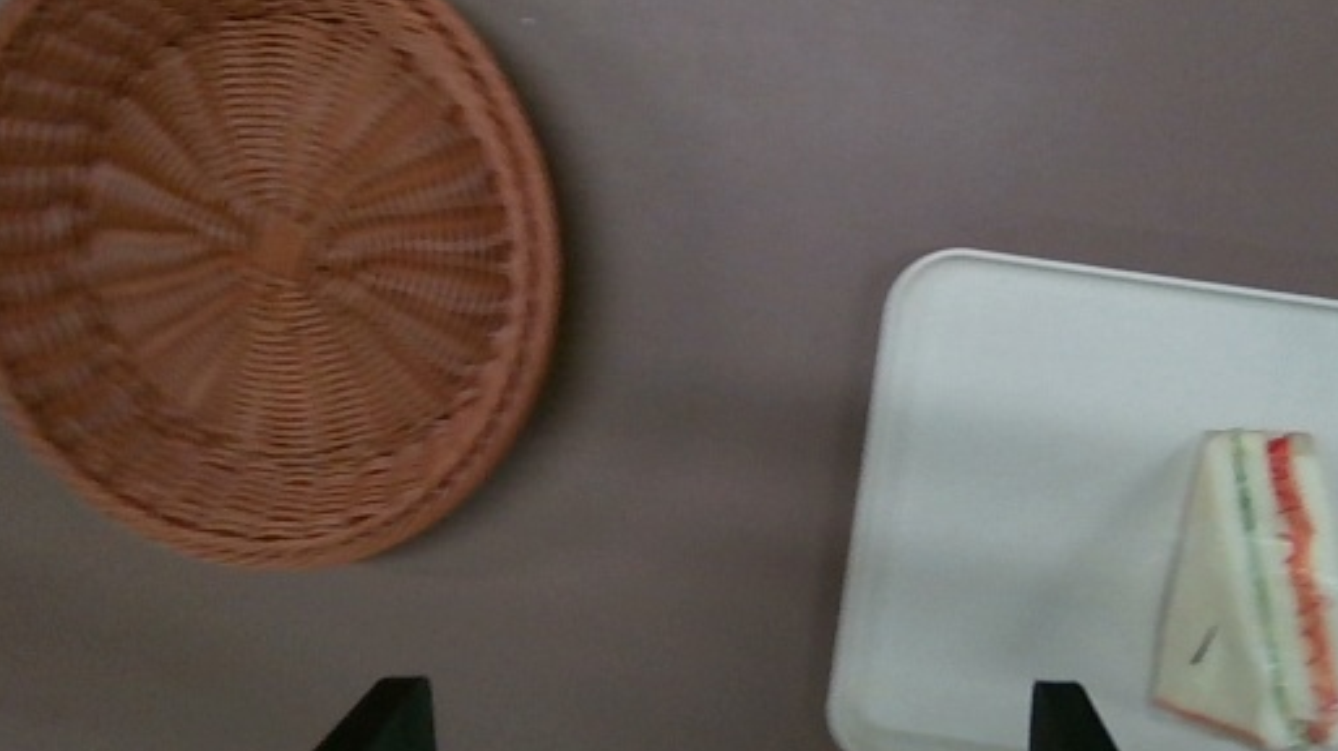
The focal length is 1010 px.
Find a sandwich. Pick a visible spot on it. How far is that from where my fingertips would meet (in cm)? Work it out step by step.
Where the fingertips would meet: pixel (740, 692), depth ≈ 16.3 cm
Sandwich: pixel (1255, 593), depth ≈ 43.3 cm
Forward = object depth - fingertip depth = 43.3 - 16.3 = 27.0 cm
Right of the fingertips ≈ 20.1 cm
Down from the fingertips ≈ 4.4 cm
Total distance = √(forward² + right² + down²) = √(27.0² + 20.1² + 4.4²) = 33.9 cm
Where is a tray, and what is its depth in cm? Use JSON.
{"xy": [1018, 512], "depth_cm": 49.3}
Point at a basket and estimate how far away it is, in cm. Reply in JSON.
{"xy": [251, 228], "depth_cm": 48.6}
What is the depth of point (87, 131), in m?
0.481
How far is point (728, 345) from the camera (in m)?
0.491
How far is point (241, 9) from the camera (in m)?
0.466
